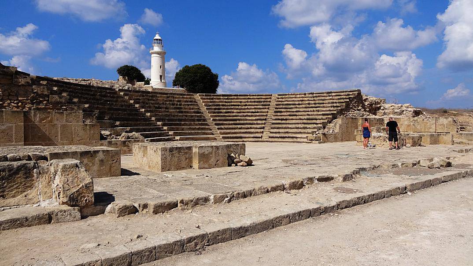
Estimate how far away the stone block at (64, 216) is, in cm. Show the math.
Opposite edges: (50, 215), (80, 212)
Actual span ≈ 34.3 cm
Span in the image = √((80 − 50)² + (215 − 212)²) = 30 px
Focal length ≈ 340 px
Distance = focal length × actual span ÷ span in the image = 340 × 34.3 ÷ 30 = 388.7 cm
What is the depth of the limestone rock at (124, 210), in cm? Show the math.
Opposite edges: (110, 212), (137, 209)
Actual span ≈ 33.2 cm
Span in the image = √((137 − 110)² + (212 − 209)²) = 27 px
Distance = focal length × actual span ÷ span in the image = 340 × 33.2 ÷ 27 = 418.1 cm
